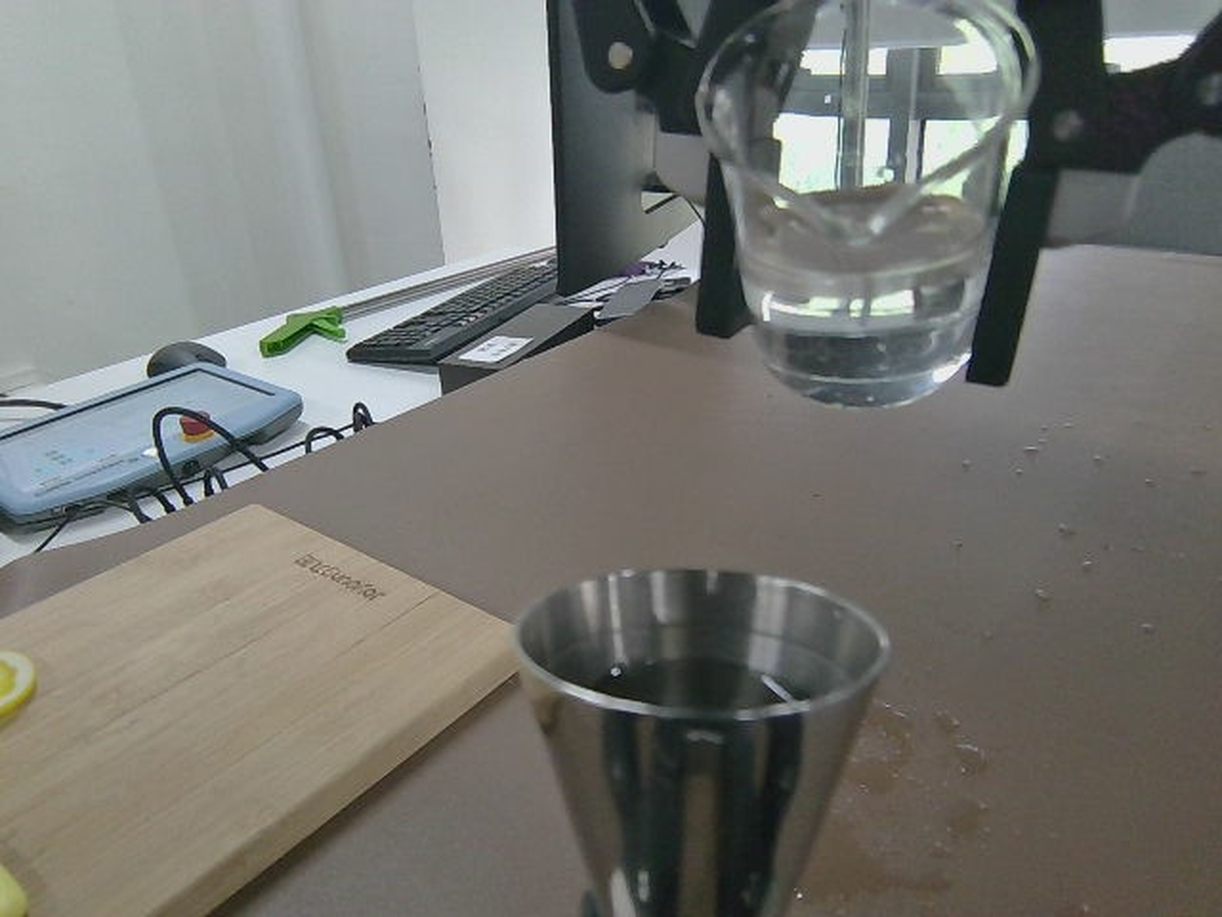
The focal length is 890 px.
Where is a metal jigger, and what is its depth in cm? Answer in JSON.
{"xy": [736, 763], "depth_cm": 12.5}
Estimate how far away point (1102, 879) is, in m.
0.310
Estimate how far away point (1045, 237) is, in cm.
14.6
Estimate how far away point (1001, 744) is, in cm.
37.0
